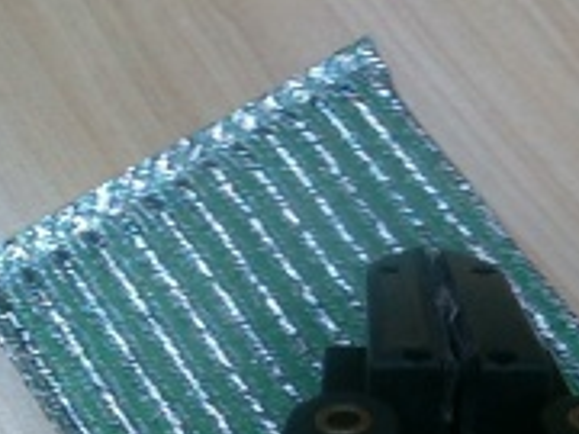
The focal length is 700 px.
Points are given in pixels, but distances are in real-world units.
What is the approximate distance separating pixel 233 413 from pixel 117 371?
0.098 ft

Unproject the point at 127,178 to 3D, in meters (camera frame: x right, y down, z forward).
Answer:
(-0.033, -0.007, 0.148)

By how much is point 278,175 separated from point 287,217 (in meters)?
0.011

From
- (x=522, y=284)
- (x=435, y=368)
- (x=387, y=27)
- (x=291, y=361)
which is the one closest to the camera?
(x=435, y=368)

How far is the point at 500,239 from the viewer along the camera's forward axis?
5.66 inches

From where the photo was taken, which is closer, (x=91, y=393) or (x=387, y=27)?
(x=91, y=393)

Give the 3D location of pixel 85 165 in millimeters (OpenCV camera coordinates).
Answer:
(-41, -10, 150)

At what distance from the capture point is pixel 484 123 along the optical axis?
0.156 m

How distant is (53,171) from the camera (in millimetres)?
149

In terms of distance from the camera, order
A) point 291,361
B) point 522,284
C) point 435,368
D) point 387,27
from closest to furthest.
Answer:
point 435,368
point 291,361
point 522,284
point 387,27

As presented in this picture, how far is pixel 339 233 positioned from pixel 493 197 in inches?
1.51

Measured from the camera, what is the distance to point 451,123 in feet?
0.510

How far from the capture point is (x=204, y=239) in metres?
0.140

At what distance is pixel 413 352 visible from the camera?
8.0 cm

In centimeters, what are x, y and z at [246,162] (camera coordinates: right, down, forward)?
(-0.8, -1.1, 14.8)

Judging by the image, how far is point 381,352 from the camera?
8.0 centimetres

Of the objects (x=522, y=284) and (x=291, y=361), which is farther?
(x=522, y=284)

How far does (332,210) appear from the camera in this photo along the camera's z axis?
0.135 meters

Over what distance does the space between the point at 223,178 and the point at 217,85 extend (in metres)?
0.024

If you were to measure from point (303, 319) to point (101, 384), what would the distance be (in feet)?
0.133

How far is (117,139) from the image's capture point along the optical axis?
0.499 ft

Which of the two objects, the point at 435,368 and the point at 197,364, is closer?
the point at 435,368
